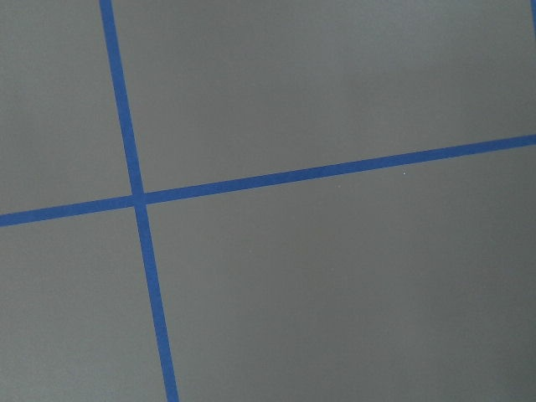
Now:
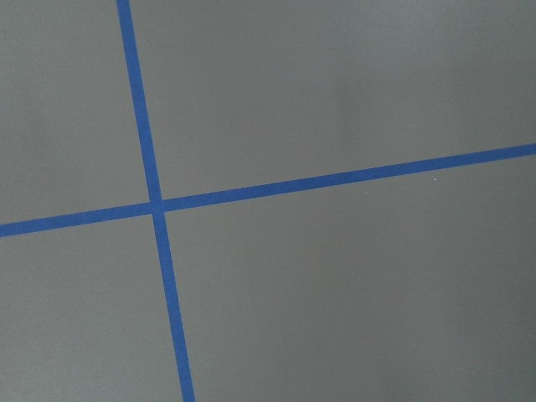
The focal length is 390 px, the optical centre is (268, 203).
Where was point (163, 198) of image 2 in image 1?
[145, 191]
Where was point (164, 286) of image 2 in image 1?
[146, 275]
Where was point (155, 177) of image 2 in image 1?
[137, 172]
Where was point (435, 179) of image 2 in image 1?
[405, 173]
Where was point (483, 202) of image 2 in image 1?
[452, 195]
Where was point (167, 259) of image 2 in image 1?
[149, 249]
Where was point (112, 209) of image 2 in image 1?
[96, 202]
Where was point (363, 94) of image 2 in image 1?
[336, 92]
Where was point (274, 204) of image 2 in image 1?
[251, 197]
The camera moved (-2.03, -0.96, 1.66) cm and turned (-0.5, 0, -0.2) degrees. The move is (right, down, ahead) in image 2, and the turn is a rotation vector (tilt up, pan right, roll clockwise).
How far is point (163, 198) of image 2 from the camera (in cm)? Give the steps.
Same point in image 1: (145, 191)
Lens distortion: small
With the camera's turn undone = (145, 191) rotated by (0.5, 0, 0.2) degrees = (145, 187)
Disparity in x = 145 - 163 = -18 px
Pixels from centre = 145 - 268 = -123 px
Depth = (focal length · move right - pixels from centre · move ahead) / disparity = (390 · (-2.03) - (-123) · 1.66) / (-18) = (-791.7 - (-204.18)) / (-18) = -587.52 / (-18) = 32.6 cm
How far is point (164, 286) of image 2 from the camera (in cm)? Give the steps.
Same point in image 1: (146, 275)
Lens distortion: small
With the camera's turn undone = (146, 275) rotated by (0.5, 0, 0.2) degrees = (146, 271)
Disparity in x = 146 - 164 = -18 px
Pixels from centre = 146 - 268 = -122 px
Depth = (focal length · move right - pixels from centre · move ahead) / disparity = (390 · (-2.03) - (-122) · 1.66) / (-18) = (-791.7 - (-202.52)) / (-18) = -589.18 / (-18) = 32.7 cm
